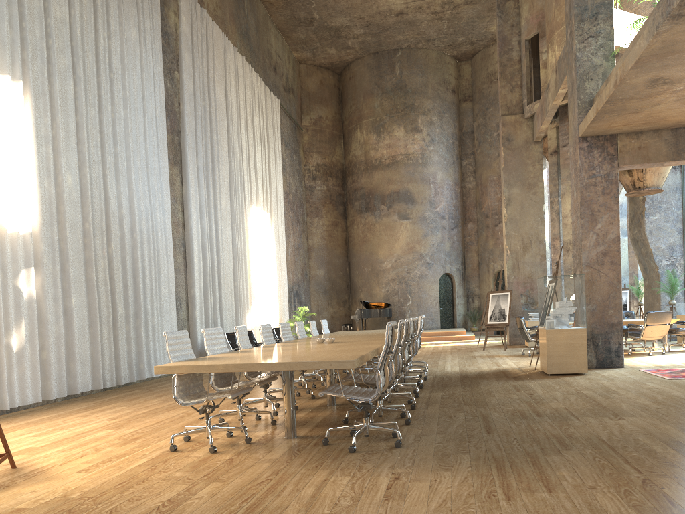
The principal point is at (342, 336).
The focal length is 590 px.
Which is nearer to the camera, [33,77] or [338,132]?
[33,77]

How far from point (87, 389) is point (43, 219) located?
2648 mm

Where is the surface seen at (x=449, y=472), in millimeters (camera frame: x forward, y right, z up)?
(3973, 726, -916)

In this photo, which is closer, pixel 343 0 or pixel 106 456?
pixel 106 456

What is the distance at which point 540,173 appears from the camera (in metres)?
16.5

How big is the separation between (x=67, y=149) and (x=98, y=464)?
20.4ft

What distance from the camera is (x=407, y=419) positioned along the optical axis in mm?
5697

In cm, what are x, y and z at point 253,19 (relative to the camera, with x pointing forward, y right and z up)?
(1857, -282, 1000)

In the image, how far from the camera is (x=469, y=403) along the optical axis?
6.85m

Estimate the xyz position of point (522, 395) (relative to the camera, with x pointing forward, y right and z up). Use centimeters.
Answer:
(728, 223, -73)

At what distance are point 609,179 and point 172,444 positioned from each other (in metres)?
8.18

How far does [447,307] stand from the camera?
24.3 m

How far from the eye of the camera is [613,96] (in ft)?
25.9

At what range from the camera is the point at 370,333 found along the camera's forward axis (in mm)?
9871

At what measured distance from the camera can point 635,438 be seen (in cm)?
469

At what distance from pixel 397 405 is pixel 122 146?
757 cm

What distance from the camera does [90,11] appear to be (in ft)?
31.6

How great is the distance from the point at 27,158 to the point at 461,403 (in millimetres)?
6620

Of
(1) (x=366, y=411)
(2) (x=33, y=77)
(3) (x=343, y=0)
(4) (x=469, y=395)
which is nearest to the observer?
(1) (x=366, y=411)

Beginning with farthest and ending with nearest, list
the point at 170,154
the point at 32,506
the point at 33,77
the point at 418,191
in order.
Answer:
the point at 418,191
the point at 170,154
the point at 33,77
the point at 32,506

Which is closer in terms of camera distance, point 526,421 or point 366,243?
point 526,421

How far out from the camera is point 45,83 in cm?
847

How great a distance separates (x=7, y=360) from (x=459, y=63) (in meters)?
22.9
